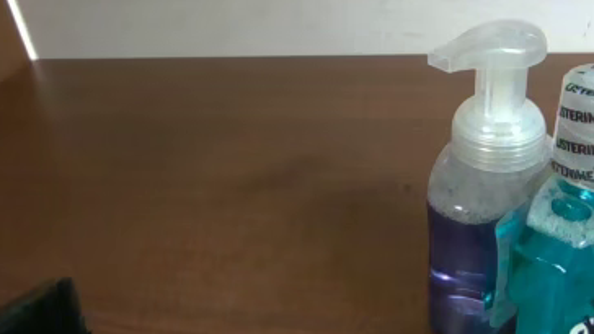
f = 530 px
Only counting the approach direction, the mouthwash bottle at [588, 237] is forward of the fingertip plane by 6 cm.
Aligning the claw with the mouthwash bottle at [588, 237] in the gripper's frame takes 8 cm to the right and 3 cm down.
